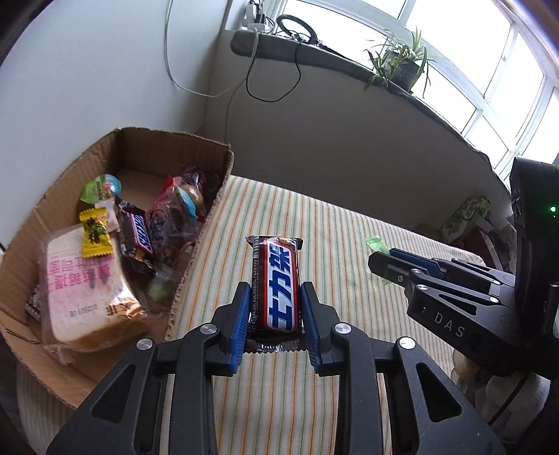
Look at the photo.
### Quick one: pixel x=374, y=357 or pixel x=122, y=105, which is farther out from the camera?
Pixel x=122, y=105 is the farther one.

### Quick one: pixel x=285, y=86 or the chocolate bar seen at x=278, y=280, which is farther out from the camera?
Pixel x=285, y=86 is the farther one.

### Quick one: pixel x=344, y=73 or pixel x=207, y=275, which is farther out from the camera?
Pixel x=344, y=73 is the farther one.

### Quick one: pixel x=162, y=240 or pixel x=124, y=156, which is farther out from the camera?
Pixel x=124, y=156 is the farther one.

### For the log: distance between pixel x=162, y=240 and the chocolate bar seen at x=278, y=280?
Straight line: 10.3cm.

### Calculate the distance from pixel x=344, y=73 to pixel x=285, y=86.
Best guess: 16.2cm.

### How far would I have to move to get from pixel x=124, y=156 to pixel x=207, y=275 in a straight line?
roughly 19.4cm

